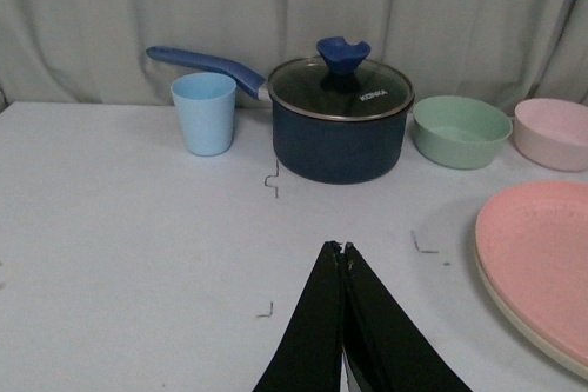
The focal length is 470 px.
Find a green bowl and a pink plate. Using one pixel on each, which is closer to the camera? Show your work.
Green bowl: at (470, 145), depth: about 53.3 cm
Pink plate: at (570, 252), depth: about 43.8 cm
Comparison: 43.8 < 53.3
Closer to the camera: pink plate
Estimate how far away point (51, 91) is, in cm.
66.7
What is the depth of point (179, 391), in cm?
33.0
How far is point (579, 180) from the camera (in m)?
0.55
